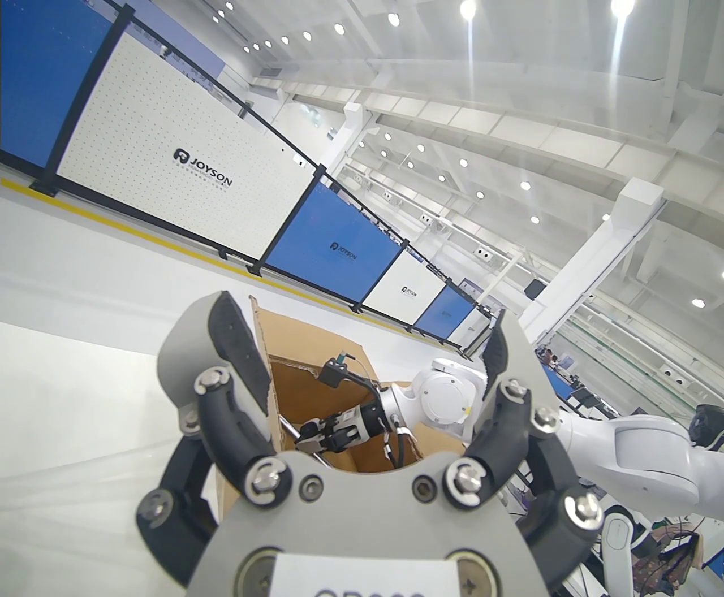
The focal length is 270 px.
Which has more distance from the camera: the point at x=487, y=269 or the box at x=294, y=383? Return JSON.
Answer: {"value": "point at x=487, y=269"}
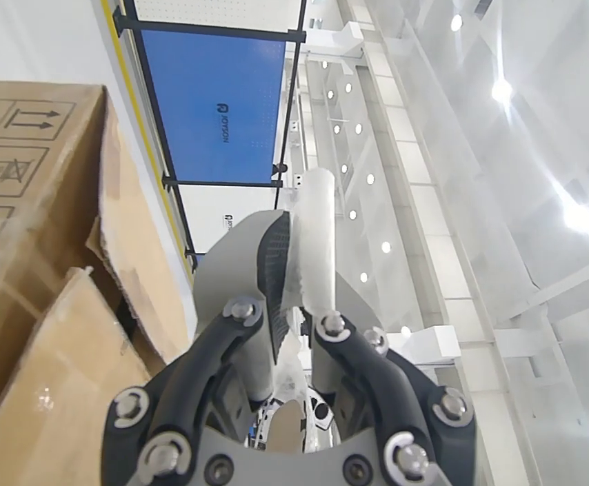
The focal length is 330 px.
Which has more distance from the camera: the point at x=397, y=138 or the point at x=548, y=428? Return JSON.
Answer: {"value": "point at x=397, y=138"}
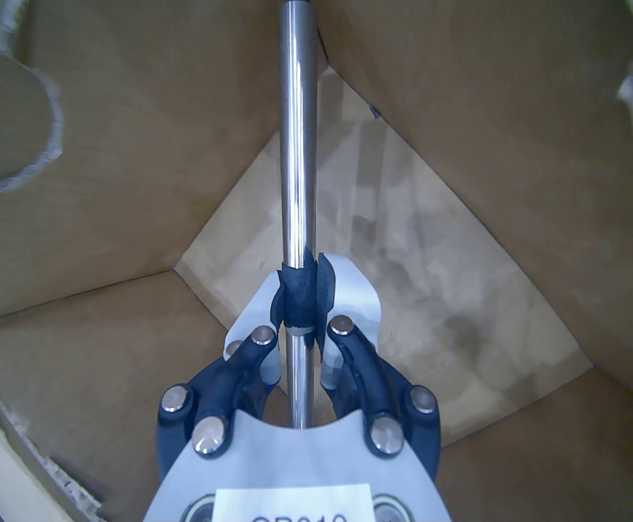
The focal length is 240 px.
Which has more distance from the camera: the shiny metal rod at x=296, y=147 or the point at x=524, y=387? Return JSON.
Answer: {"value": "point at x=524, y=387"}
